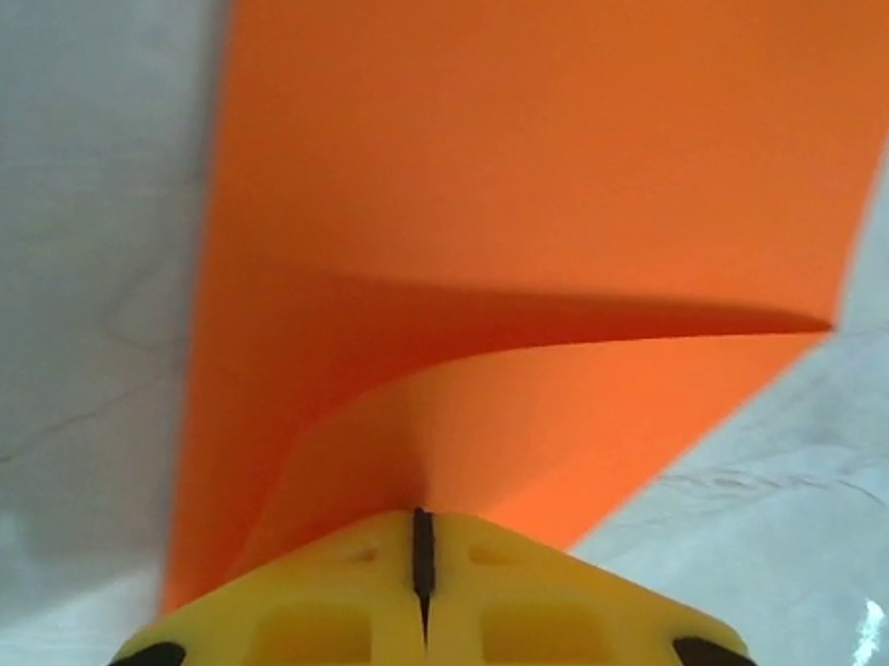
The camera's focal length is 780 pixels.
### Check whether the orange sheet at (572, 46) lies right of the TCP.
Yes

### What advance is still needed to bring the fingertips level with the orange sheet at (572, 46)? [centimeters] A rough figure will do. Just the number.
3

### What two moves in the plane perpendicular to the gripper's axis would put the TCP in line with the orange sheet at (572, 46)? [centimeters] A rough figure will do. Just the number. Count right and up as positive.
(2, 5)

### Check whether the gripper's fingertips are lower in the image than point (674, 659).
No

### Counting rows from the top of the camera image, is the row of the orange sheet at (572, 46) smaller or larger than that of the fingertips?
Smaller

